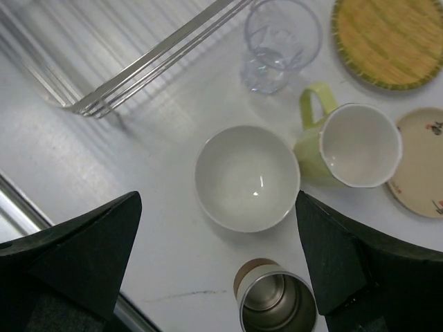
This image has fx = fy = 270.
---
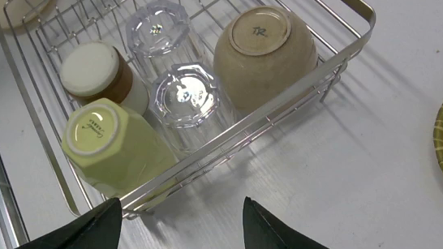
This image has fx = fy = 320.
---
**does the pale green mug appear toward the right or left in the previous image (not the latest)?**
right

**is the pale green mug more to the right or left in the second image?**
left

